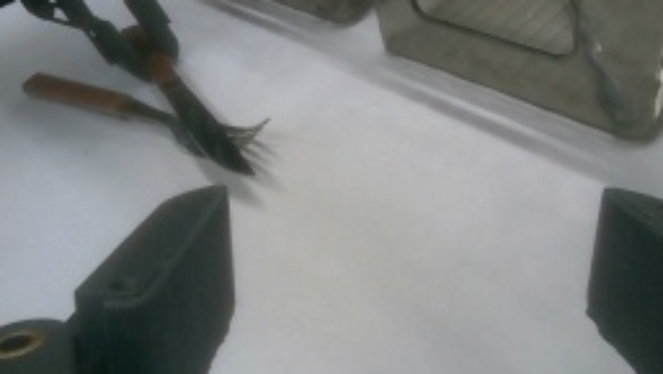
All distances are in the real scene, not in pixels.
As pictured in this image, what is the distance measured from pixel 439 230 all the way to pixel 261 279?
73 mm

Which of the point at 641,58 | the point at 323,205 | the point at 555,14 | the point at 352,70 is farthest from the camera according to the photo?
the point at 352,70

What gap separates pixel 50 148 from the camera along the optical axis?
324mm

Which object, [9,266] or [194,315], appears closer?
[194,315]

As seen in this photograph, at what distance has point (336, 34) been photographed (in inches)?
13.13

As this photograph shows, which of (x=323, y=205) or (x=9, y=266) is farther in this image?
(x=9, y=266)

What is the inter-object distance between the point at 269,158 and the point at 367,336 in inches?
4.33

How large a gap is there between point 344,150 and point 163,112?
0.381 ft

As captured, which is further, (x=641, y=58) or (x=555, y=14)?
(x=555, y=14)

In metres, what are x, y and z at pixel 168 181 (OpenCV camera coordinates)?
(-0.079, -0.003, 0.280)

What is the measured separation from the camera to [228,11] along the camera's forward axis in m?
0.39

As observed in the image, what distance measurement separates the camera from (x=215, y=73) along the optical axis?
0.34 meters

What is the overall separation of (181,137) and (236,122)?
30 mm

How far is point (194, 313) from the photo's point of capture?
8.1 cm

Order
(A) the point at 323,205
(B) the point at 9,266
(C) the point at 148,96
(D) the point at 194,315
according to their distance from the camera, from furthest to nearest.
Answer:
(C) the point at 148,96
(B) the point at 9,266
(A) the point at 323,205
(D) the point at 194,315

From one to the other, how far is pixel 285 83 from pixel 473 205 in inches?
5.43

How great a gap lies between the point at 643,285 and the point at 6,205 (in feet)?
1.00

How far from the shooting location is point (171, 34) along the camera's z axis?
35.1 cm

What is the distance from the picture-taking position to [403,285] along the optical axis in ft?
0.68

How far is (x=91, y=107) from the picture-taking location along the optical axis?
1.112 feet

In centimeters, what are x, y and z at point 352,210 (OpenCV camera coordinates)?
(0.9, 1.0, 23.8)

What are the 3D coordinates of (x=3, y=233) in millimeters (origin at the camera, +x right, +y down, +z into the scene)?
(-162, 23, 284)

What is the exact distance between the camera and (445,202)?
0.23m
